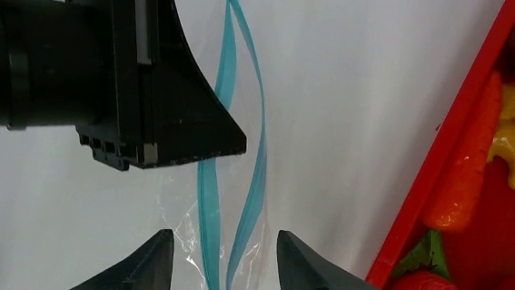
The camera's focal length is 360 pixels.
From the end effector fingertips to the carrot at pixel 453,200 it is 242 millimeters.
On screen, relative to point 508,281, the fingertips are higher.
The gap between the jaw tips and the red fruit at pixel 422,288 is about 211 millimeters.
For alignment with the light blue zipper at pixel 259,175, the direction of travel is right.
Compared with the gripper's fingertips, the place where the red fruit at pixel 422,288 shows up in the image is lower.
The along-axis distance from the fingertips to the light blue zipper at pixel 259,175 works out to 184 millimeters.
